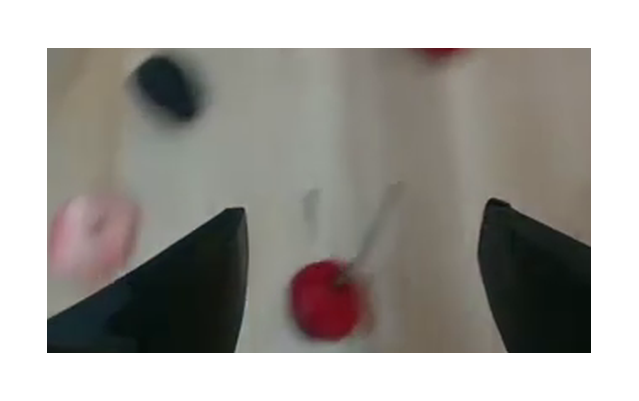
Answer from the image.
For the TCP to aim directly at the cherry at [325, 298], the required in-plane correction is 5 millimetres left and 45 millimetres down.
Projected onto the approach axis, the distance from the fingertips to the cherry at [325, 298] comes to 38 millimetres.
